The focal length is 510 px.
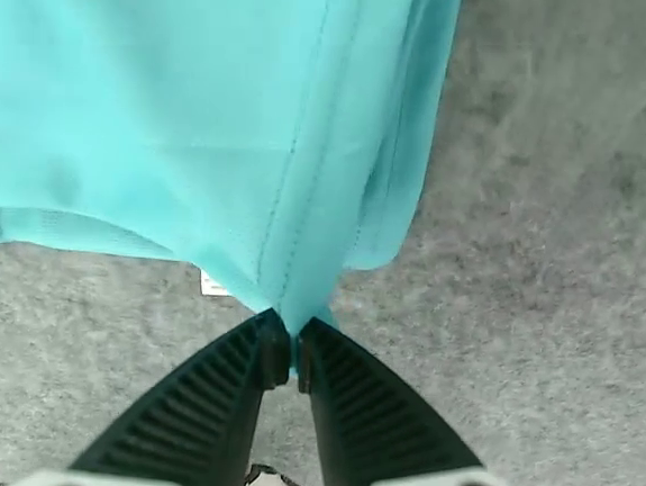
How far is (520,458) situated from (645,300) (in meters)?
0.104

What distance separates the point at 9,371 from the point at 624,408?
279 millimetres

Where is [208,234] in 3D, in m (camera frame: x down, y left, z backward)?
(-0.003, 0.037, -0.163)

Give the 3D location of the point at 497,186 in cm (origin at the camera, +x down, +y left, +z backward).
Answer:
(-1.9, -5.8, -16.8)

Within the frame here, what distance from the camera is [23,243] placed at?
195 mm

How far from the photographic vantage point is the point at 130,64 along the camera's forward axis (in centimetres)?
14.5

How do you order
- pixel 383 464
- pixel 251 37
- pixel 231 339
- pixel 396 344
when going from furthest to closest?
1. pixel 396 344
2. pixel 251 37
3. pixel 231 339
4. pixel 383 464

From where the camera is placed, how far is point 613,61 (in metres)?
0.144

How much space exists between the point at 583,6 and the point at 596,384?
0.501ft

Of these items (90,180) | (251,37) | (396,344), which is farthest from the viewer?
(396,344)

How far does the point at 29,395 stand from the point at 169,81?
0.184 metres

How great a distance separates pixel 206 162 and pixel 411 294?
9.2 cm

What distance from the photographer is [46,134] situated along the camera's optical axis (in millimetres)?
159

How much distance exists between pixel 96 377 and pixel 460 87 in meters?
0.200

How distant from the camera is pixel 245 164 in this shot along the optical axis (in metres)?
0.155

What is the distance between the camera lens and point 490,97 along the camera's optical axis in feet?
0.499

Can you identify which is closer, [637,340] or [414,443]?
[414,443]

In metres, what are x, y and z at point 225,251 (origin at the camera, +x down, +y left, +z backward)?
(0.003, 0.031, -0.163)

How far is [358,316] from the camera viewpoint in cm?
20.4

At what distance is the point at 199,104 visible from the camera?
0.492 ft

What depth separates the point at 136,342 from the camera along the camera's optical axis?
221 millimetres

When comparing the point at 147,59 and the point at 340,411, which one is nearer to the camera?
the point at 340,411
